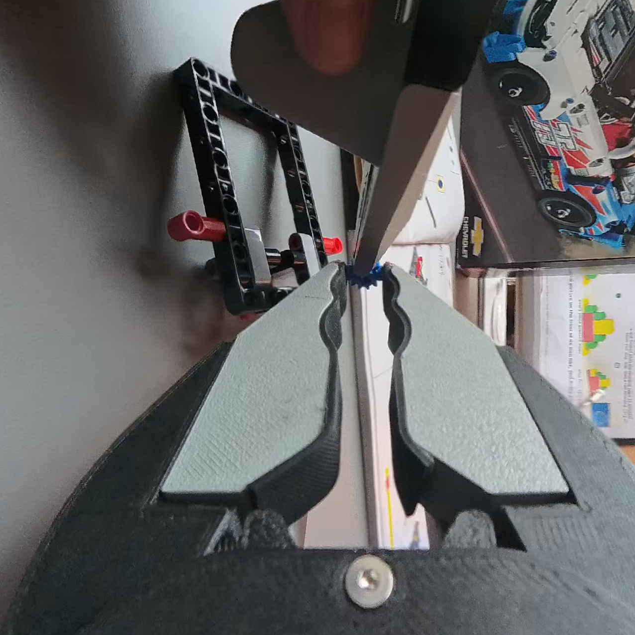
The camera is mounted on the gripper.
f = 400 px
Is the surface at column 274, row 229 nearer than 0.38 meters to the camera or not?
yes
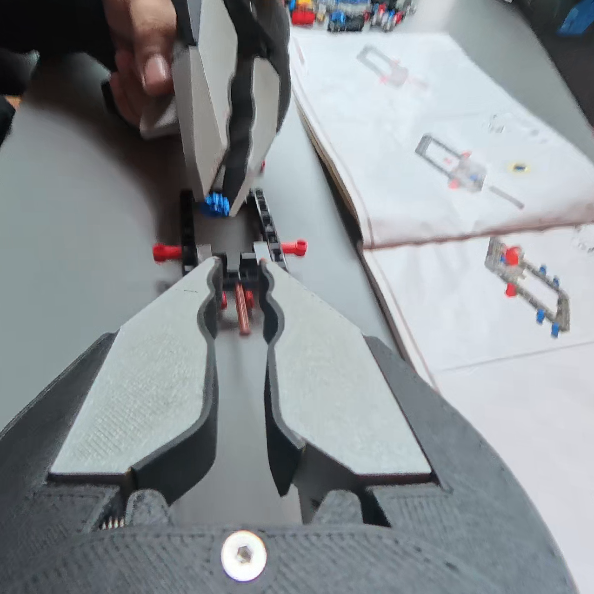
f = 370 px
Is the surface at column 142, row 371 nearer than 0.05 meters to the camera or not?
no
